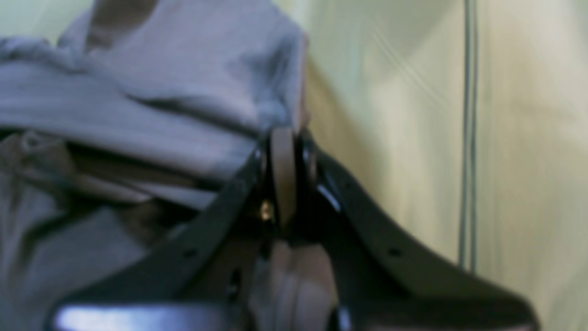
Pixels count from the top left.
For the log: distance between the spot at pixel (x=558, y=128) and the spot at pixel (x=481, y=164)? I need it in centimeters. 5.9
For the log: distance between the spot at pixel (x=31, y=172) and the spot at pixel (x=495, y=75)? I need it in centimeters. 29.8
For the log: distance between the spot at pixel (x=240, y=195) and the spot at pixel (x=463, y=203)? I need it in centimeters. 13.6
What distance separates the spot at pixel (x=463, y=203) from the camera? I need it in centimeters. 14.9
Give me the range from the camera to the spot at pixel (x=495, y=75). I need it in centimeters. 17.3
